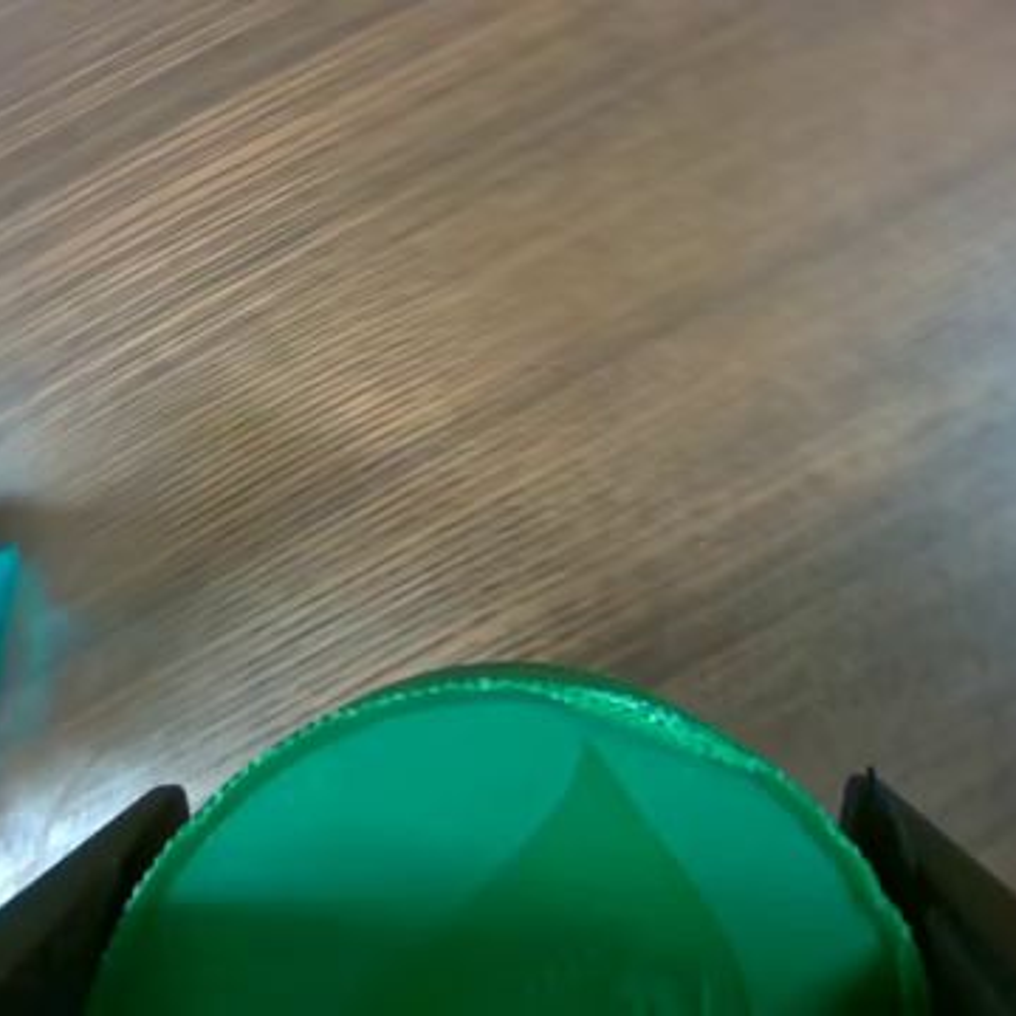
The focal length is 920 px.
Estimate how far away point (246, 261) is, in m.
0.215
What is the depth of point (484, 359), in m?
0.212
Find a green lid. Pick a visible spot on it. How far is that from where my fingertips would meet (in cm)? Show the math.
Where the fingertips would meet: at (511, 834), depth ≈ 9.5 cm
Green lid: at (509, 845), depth ≈ 7.0 cm
Ahead = object depth - fingertip depth = 7.0 - 9.5 = -2.5 cm
Right of the fingertips ≈ 0.0 cm
Down from the fingertips ≈ -0.8 cm
Straight-line distance = √(ahead² + right² + down²) = √((-2.5)² + 0.0² + (-0.8)²) = 2.6 cm
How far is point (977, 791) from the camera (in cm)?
20.1
